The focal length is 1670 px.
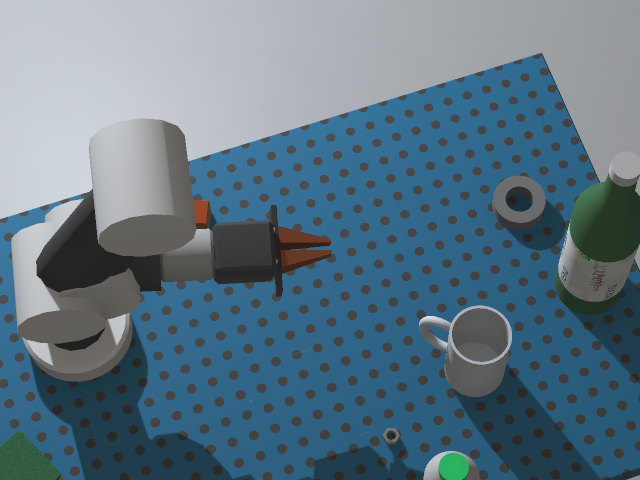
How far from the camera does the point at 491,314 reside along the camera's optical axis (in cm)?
177.0

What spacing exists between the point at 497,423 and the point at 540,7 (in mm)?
1303

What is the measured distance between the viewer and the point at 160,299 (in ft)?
6.197

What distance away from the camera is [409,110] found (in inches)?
77.93

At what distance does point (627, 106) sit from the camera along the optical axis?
2870mm

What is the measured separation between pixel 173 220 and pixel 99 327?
0.840 feet

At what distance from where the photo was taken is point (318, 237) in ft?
5.760

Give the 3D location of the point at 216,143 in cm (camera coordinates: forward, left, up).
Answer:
(285.9, 17.8, 16.6)

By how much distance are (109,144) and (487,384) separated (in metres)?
0.516

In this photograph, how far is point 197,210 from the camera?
74.81 inches

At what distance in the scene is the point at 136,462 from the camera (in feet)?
5.946

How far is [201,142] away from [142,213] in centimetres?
135.9

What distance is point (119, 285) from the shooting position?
1.685m

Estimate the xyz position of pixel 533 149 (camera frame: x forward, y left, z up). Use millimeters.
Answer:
(1955, -250, 106)

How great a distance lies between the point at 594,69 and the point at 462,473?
1385mm

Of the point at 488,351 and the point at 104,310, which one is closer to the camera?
the point at 104,310

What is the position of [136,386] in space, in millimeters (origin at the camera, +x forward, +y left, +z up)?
(1848, 203, -162)

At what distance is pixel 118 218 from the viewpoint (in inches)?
59.64

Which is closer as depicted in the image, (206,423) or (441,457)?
(441,457)

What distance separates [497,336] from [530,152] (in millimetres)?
258
